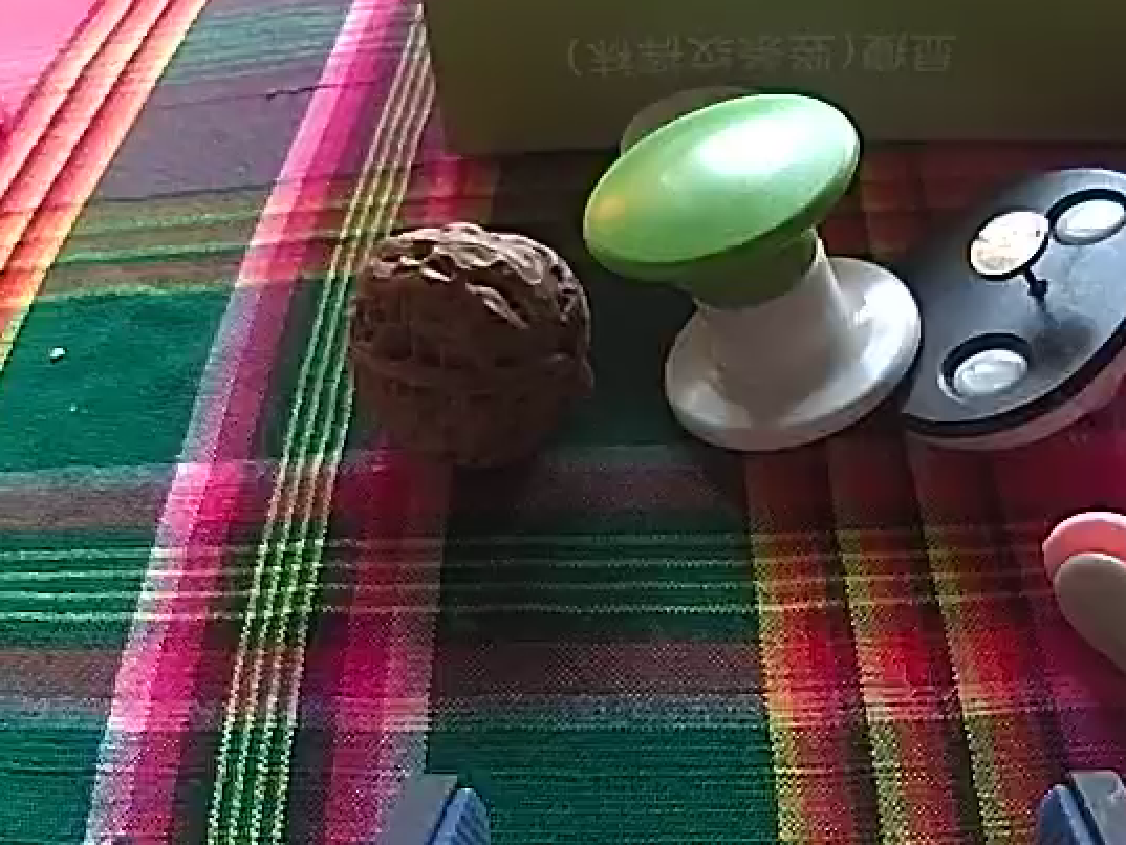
[request] For a person facing the camera, which one is on their left, the black disc or the green-topped knob?
[reply] The black disc
[request] In which direction, leftward or rightward from the camera, would a sideways sweep of the green-topped knob bring it into contact with the walnut?
[reply] Leftward
[request] To slide the black disc away from the walnut, which way do I push it, left or right, from the camera's view?
[reply] Right
